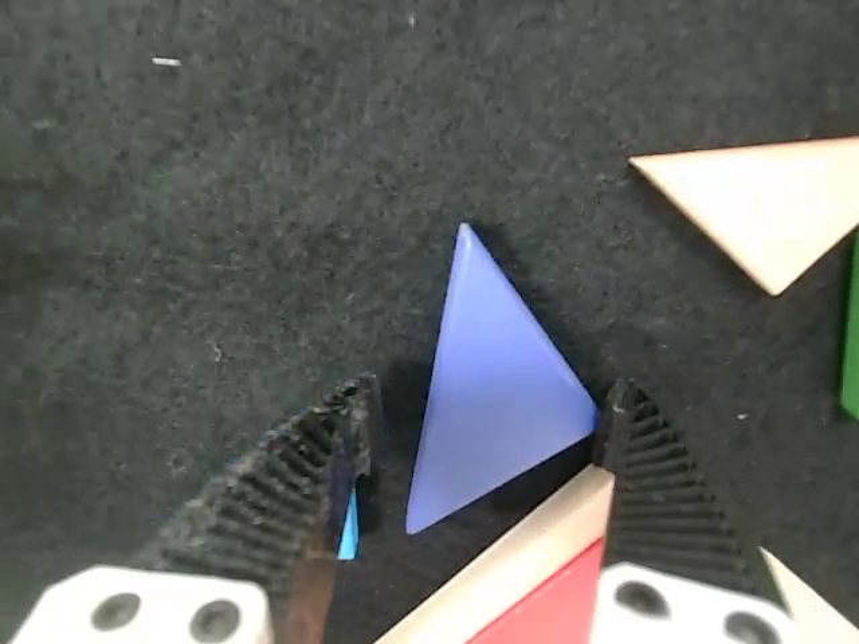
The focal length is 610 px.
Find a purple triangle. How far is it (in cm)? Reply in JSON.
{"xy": [489, 364], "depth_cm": 11.6}
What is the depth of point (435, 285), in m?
0.12
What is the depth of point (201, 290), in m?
0.12
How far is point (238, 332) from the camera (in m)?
0.13
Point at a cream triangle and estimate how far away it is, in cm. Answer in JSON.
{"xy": [765, 203], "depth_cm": 10.9}
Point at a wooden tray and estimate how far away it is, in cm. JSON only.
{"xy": [537, 558], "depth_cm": 13.6}
